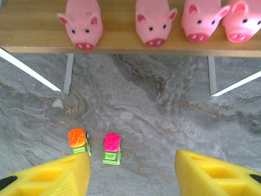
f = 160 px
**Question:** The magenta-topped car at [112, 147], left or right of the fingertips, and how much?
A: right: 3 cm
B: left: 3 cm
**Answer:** B: left: 3 cm

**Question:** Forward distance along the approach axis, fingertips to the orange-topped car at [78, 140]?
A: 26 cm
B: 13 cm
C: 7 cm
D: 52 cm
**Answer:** B: 13 cm

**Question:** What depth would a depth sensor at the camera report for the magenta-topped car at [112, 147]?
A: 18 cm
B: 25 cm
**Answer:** B: 25 cm

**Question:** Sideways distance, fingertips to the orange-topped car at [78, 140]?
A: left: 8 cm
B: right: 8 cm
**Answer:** A: left: 8 cm

